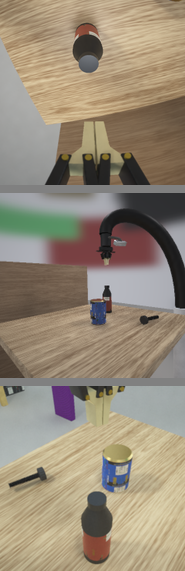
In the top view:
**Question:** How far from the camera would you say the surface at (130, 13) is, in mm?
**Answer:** 345

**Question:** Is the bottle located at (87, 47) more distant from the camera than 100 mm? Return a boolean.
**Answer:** true

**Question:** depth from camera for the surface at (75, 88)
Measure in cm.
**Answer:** 46.5

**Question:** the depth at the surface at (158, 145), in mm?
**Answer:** 542

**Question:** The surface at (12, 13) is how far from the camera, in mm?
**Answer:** 325

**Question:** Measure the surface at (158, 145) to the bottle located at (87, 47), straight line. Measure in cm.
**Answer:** 46.5

